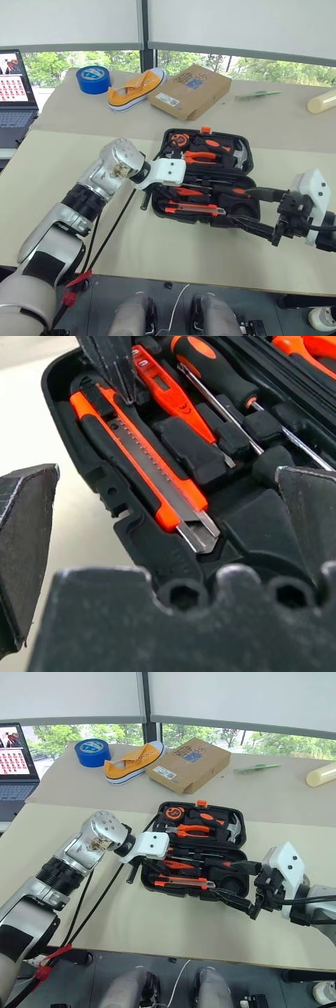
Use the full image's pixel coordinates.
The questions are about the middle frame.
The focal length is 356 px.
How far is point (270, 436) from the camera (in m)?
0.21
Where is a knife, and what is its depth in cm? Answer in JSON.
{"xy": [141, 454], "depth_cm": 21.2}
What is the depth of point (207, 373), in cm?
24.8
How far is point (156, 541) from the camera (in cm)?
17.7
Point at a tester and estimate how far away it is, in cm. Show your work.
Pixel: (162, 391)
Edges: (160, 406), (181, 388)
Size in the image = sqrt((181 - 160)^2 + (406 - 388)^2) = 28 px
True size: about 1.9 cm
Depth = focal length * true size / size in the image = 356 * 1.9 / 28 = 24.2 cm
